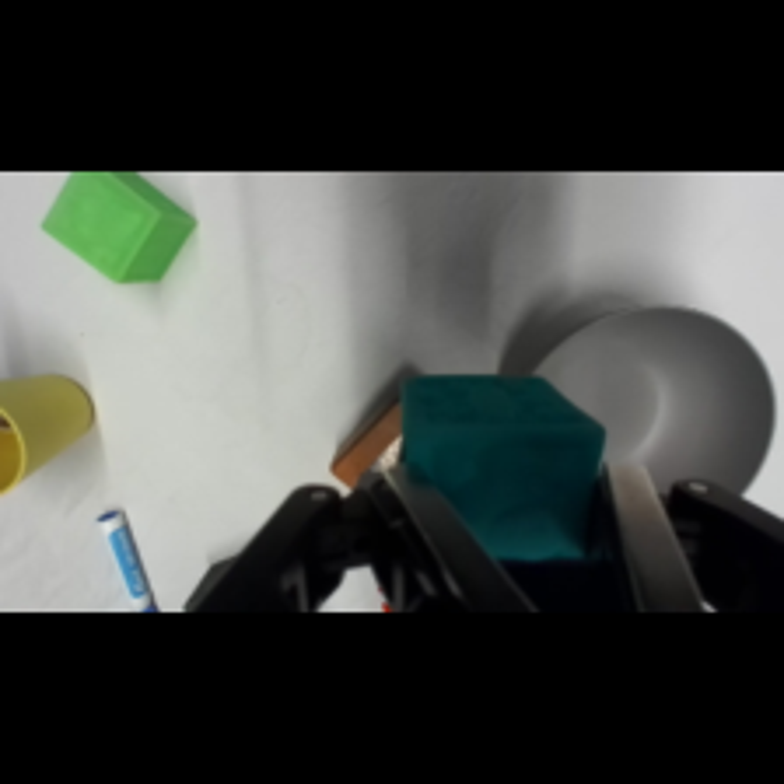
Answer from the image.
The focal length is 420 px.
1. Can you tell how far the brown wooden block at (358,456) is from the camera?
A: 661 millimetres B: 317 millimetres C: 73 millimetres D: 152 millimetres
B
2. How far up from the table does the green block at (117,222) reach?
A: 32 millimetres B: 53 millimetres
B
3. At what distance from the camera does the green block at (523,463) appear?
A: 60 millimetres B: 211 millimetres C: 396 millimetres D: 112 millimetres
D
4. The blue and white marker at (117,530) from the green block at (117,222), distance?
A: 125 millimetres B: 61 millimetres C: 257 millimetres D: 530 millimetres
C
